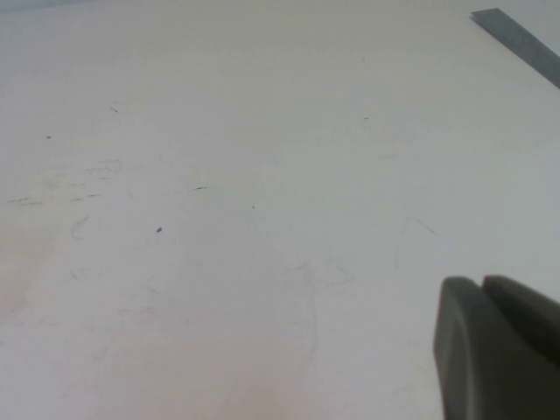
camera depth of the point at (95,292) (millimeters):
327
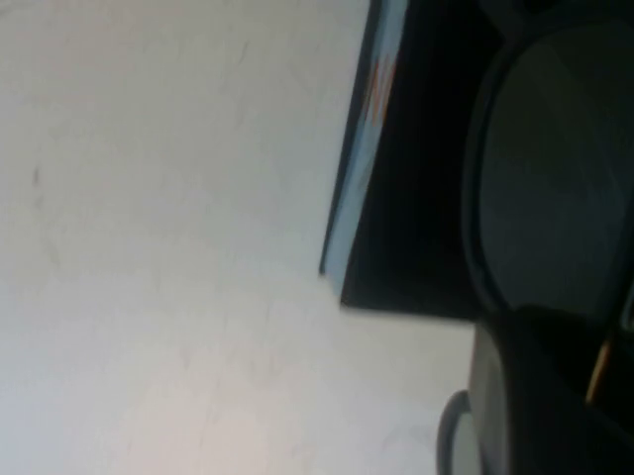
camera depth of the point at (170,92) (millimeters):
206
